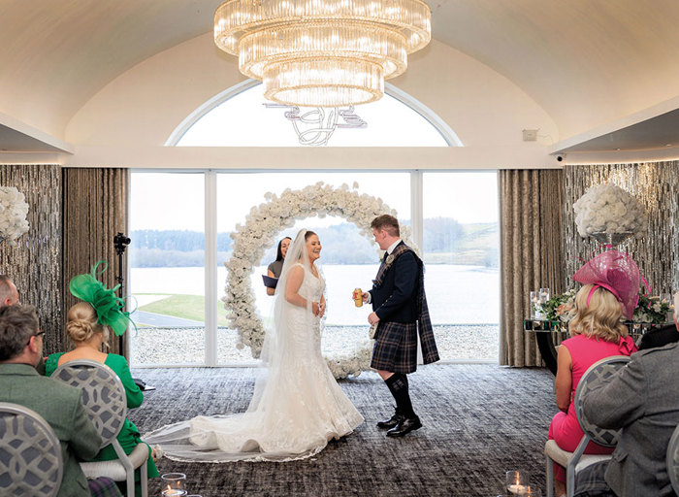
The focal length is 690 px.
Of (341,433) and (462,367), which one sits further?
(462,367)

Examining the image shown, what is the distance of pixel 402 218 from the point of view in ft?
29.7

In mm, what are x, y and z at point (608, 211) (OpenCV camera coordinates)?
(2848, -395, 7352)

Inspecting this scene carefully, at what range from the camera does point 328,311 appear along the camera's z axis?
8.59 meters

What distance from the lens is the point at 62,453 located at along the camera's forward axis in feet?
8.09

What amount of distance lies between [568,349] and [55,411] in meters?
2.29

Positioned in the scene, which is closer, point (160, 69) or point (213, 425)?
point (213, 425)

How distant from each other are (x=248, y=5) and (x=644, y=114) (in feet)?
12.3

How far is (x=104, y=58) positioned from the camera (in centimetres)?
802

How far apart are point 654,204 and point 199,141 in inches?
220

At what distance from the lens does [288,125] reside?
902 centimetres

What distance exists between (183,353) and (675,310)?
23.2 ft

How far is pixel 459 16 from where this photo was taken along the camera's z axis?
26.1 feet

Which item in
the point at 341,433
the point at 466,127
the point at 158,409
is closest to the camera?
the point at 341,433

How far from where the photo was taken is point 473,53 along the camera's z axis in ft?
29.2

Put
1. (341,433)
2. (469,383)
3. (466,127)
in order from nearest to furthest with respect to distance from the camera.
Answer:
(341,433) → (469,383) → (466,127)

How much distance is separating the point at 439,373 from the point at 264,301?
7.46 ft

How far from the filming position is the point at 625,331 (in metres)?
3.40

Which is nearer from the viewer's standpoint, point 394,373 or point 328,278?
point 394,373

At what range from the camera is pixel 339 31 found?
15.3ft

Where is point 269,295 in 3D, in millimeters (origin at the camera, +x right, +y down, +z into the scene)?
(-740, 495, 7316)

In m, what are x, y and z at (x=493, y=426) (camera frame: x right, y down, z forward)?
(1.26, 1.46, 5.69)

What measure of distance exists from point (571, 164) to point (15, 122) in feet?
20.8
